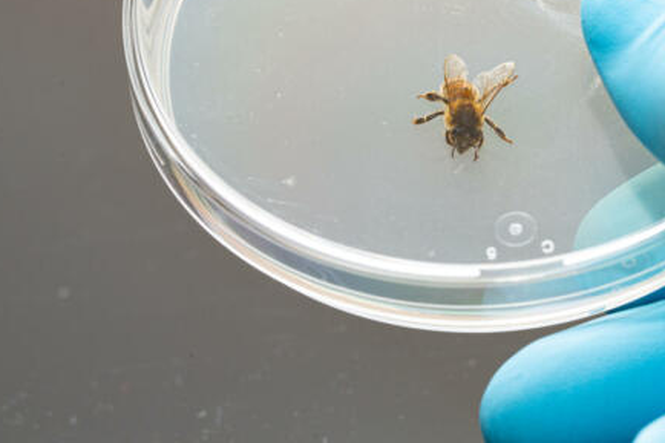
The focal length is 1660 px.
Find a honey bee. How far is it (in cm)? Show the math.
Pixel: (468, 103)
Endpoints: (452, 155), (501, 63)
Apparent size = sqrt((501 - 452)^2 + (155 - 63)^2) = 104 px
Actual size ≈ 1.3 cm
Depth = focal length * actual size / apparent size = 1660 * 1.3 / 104 = 20.8 cm
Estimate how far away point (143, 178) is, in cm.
24.4
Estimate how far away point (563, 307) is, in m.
0.190
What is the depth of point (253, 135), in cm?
21.0
